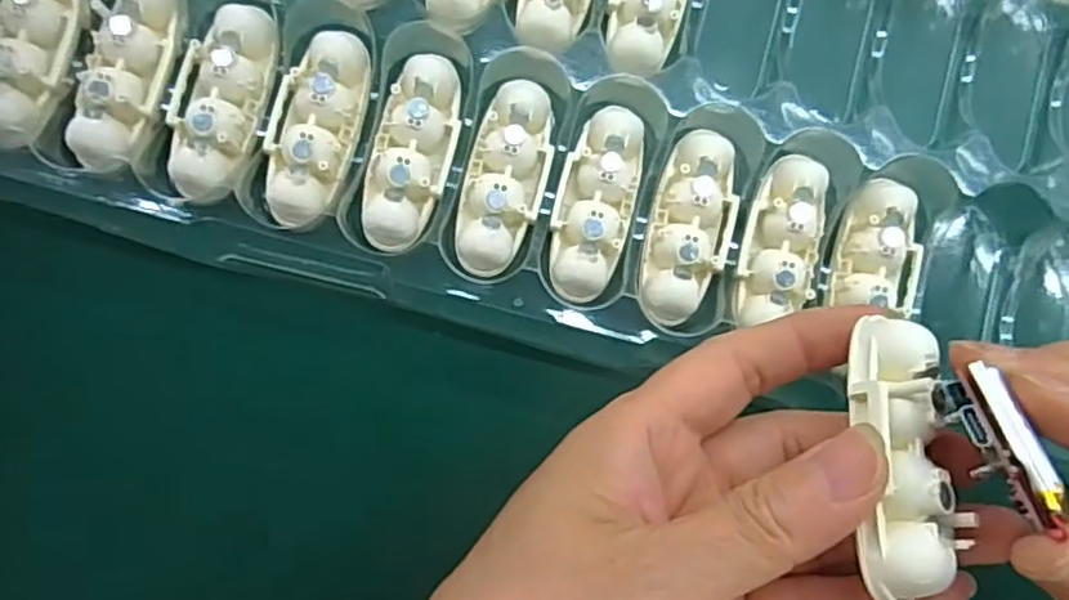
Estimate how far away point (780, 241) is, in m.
0.25
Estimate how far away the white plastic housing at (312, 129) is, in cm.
24.9
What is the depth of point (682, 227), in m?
0.25
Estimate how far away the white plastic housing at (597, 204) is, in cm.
25.4
